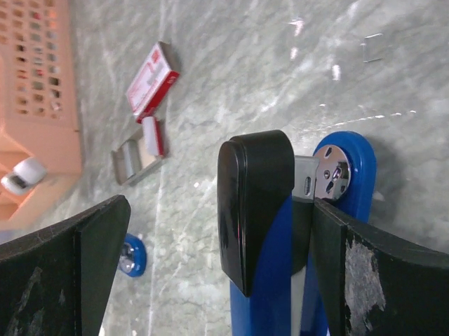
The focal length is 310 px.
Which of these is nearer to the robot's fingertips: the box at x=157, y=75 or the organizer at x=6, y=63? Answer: the box
